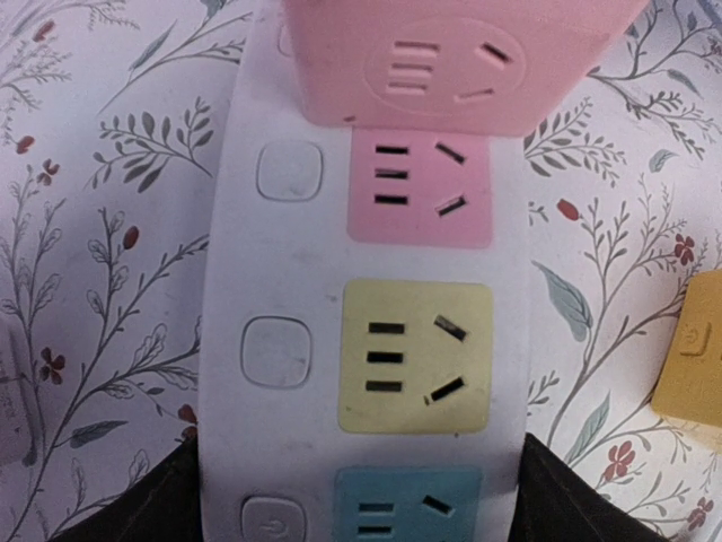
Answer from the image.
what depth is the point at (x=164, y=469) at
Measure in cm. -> 7.2 cm.
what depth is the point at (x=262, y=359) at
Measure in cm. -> 7.9 cm.
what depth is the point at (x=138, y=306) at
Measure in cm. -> 11.0 cm.
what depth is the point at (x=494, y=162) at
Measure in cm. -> 8.8 cm.
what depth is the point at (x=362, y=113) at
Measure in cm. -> 8.1 cm.
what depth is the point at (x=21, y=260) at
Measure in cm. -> 11.1 cm.
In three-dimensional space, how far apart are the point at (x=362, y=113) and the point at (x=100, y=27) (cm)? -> 15.2 cm.
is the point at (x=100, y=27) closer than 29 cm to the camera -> Yes.
